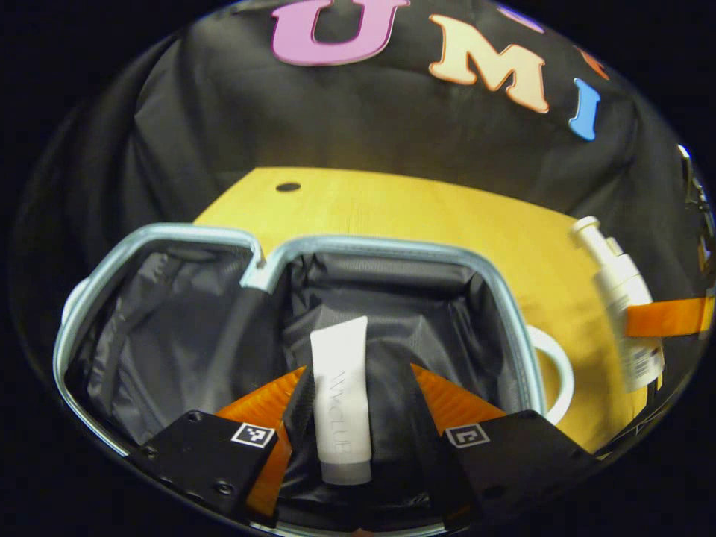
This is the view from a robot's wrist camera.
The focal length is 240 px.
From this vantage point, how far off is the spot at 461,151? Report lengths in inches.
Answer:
I'd estimate 19.4 in.
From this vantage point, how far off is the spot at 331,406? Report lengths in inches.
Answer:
I'd estimate 5.7 in.
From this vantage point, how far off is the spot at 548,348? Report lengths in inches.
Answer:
I'd estimate 6.8 in.
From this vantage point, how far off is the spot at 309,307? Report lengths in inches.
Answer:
I'd estimate 9.5 in.
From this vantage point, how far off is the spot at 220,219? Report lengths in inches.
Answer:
I'd estimate 15.1 in.
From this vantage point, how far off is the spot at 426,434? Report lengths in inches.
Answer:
I'd estimate 2.8 in.
